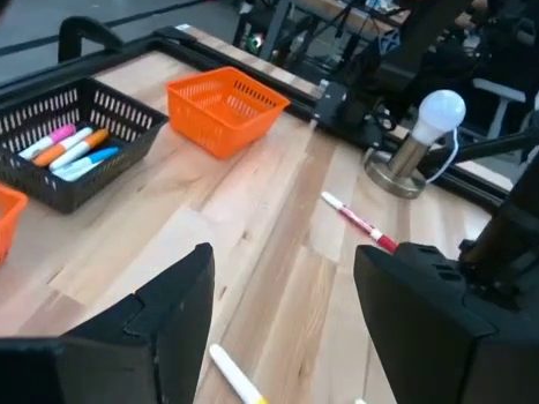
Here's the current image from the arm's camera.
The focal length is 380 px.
If the white-capped marker at (219, 356) tows the red marker at (329, 197) behind it, which way is the pair heading in the image, left or right?
Left
Under the convention that brightness falls off with distance from the lens in a depth image, which object shows up more brightly, the white-capped marker at (219, 356) or the red marker at (329, 197)?
The white-capped marker
With y pointing up, when moving the mouse from the red marker at (329, 197) to the white-capped marker at (219, 356), is the vertical offset negative or positive?
Negative
A rope from the camera is just long enough to reach the white-capped marker at (219, 356). Would it reach the red marker at (329, 197) too?
No
If you crop this photo from the bottom edge upward, is the red marker at (329, 197) the last of the two to be cut away, compared with the white-capped marker at (219, 356)?
Yes
